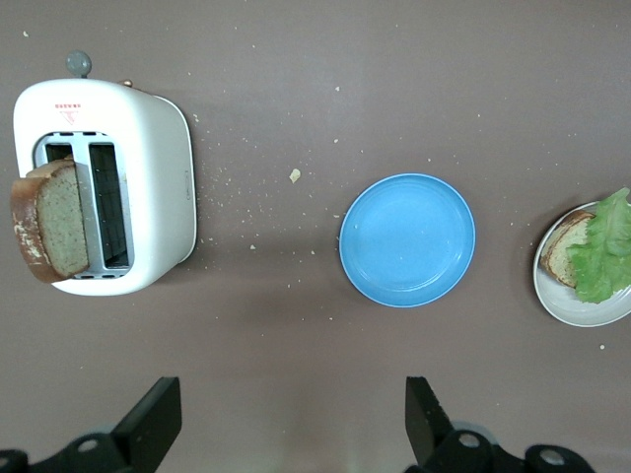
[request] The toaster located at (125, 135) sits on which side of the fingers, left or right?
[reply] left
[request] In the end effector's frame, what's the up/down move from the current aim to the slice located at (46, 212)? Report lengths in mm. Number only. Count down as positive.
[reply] -72
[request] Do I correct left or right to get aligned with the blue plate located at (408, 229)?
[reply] right
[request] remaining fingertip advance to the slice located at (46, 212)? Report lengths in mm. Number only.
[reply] 173
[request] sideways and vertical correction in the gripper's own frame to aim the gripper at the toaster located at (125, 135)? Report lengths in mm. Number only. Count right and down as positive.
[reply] [-181, -147]
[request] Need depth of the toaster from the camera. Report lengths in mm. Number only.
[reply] 375
